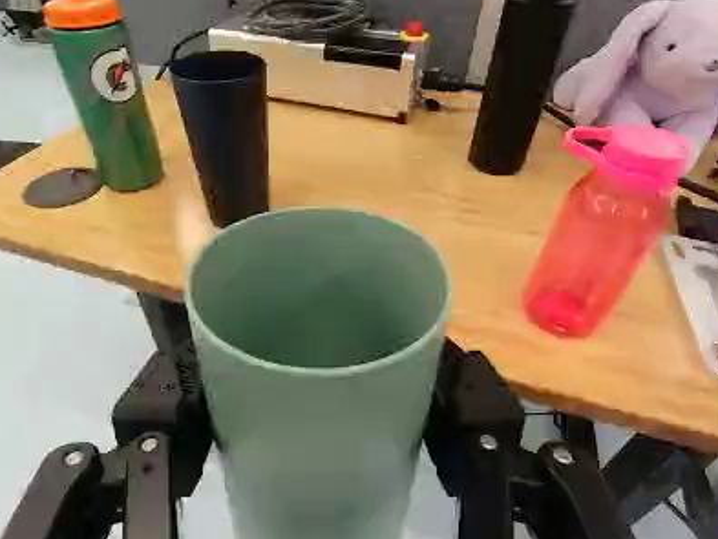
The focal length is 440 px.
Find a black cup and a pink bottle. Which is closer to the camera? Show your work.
Black cup: at (223, 132), depth ≈ 38.4 cm
Pink bottle: at (601, 243), depth ≈ 30.5 cm
Depths: 30.5 < 38.4
Closer: pink bottle
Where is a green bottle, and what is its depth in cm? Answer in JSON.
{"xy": [108, 97], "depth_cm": 43.7}
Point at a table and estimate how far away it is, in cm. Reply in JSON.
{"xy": [470, 278], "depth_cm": 41.4}
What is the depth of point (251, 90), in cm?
37.0
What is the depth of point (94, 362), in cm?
107.1
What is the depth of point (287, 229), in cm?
14.5
